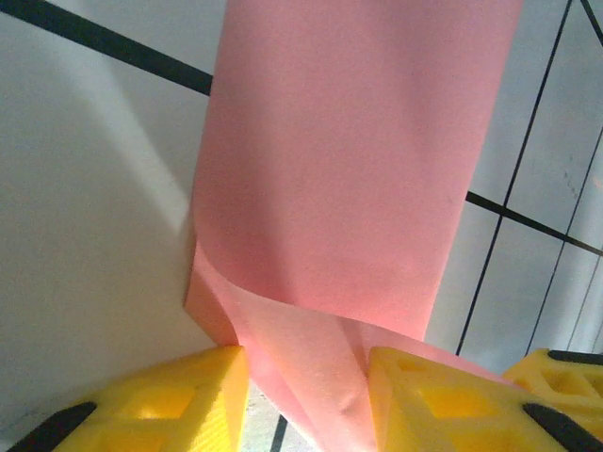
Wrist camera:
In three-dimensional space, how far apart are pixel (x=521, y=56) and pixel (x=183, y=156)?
14.0 cm

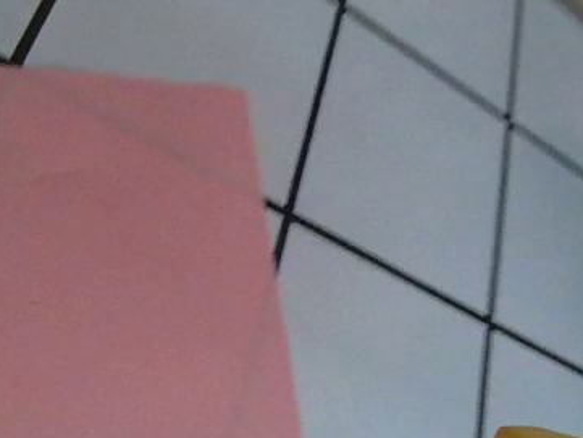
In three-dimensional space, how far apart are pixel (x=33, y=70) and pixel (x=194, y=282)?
7.9 cm

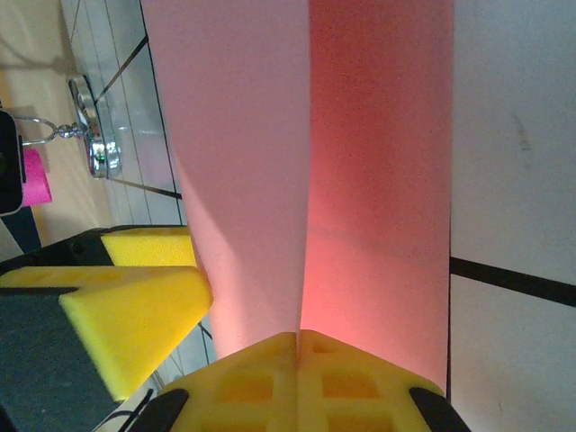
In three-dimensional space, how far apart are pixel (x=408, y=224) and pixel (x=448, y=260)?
1.2 cm

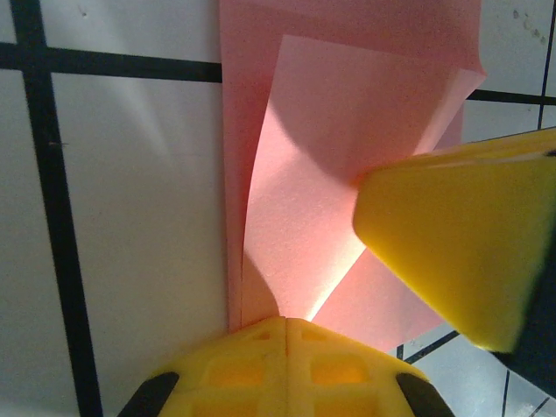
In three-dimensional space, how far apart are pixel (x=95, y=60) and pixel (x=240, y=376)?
6.7 cm

